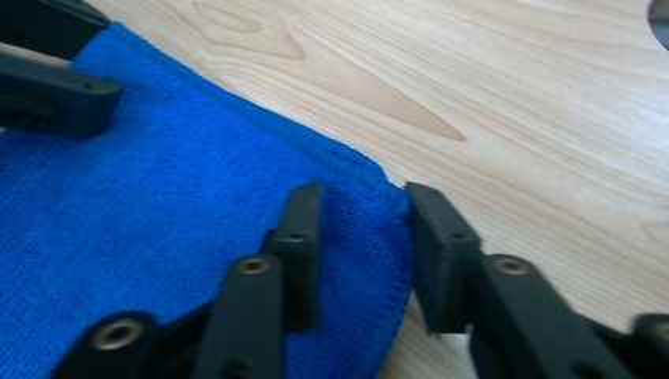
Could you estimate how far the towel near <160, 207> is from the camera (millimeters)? roughly 98 mm
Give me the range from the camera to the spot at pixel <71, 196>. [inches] roughly 3.9 in
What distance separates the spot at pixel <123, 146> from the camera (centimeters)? roughly 10.5 cm
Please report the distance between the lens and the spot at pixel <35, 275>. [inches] roughly 3.6 in
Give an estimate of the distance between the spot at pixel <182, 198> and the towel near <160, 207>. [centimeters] roughly 0.7 cm
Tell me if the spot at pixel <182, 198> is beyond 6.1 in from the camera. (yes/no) no
